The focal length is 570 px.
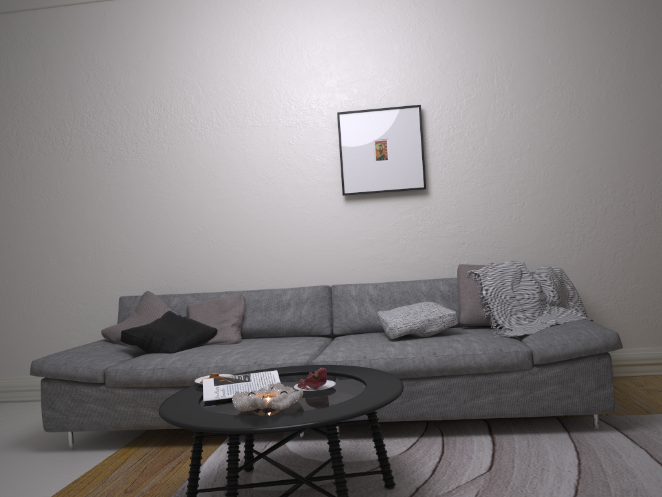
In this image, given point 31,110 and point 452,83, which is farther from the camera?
point 31,110

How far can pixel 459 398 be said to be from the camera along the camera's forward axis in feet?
9.23

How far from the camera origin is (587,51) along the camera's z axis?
12.6 ft

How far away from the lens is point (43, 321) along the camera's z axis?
429cm

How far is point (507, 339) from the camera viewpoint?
300 centimetres

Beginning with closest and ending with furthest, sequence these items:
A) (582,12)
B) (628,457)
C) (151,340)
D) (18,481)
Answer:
(628,457) → (18,481) → (151,340) → (582,12)

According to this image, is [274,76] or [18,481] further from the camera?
[274,76]

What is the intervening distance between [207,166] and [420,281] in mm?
1751

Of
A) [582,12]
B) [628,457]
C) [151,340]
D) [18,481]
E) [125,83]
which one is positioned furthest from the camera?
[125,83]

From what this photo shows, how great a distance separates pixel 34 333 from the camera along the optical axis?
4305mm

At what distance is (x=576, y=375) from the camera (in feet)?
9.03

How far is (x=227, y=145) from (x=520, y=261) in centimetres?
218

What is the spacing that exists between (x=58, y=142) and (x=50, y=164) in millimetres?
174

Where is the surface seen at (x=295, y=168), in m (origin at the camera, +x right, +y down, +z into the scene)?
(-0.42, -0.57, 4.06)

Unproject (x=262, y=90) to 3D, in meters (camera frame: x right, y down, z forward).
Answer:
(-0.65, -1.13, 4.08)

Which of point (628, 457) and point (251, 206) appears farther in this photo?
point (251, 206)

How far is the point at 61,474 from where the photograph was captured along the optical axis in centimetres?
276

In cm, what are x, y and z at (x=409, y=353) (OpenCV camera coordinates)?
(28, 53, 289)

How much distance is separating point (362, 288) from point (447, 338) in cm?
81

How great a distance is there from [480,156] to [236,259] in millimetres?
1858

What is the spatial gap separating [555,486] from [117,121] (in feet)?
12.2

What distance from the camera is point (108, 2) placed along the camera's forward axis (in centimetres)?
420

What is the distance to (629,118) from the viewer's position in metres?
3.81
